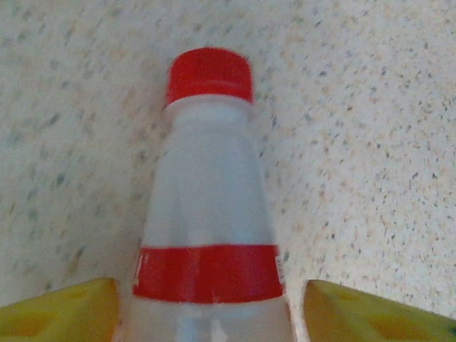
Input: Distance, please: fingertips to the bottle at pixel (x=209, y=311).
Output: 17 millimetres
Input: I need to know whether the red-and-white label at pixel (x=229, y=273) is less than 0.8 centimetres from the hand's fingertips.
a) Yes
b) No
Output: b)
